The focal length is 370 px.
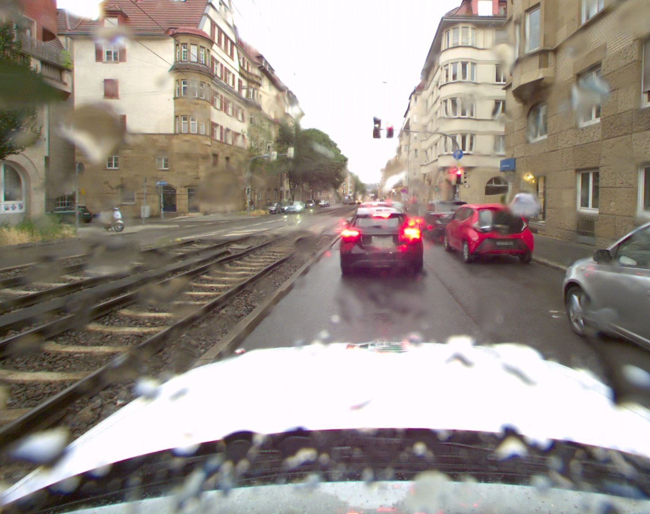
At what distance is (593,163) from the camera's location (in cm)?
1029

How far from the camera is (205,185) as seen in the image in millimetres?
37165

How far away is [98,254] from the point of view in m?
11.3

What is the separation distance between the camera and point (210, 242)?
15.1m

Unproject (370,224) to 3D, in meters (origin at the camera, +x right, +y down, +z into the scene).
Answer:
(0.97, -0.68, 7.69)

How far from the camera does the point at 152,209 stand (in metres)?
36.7

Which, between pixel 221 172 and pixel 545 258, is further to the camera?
pixel 221 172

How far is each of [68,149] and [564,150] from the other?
146ft

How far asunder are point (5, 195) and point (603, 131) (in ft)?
79.5

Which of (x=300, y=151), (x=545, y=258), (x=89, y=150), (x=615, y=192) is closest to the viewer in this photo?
(x=545, y=258)

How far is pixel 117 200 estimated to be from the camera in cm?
3708

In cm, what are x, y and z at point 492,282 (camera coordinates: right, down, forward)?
(401, 61, 866)

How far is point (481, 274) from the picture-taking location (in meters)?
8.71

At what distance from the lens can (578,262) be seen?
4.07 metres

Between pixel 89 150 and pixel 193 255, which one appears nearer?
pixel 193 255

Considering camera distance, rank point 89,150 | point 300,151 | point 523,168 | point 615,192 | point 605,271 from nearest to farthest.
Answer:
point 605,271 < point 615,192 < point 523,168 < point 89,150 < point 300,151

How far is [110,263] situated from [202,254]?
2.35 meters

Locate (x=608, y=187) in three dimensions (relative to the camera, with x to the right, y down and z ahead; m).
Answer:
(8.15, -1.91, 9.67)

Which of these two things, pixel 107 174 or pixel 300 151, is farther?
pixel 300 151

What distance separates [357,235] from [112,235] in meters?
14.1

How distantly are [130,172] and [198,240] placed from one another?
25871 millimetres

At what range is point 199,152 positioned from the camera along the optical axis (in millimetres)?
35235

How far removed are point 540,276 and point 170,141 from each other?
116 feet
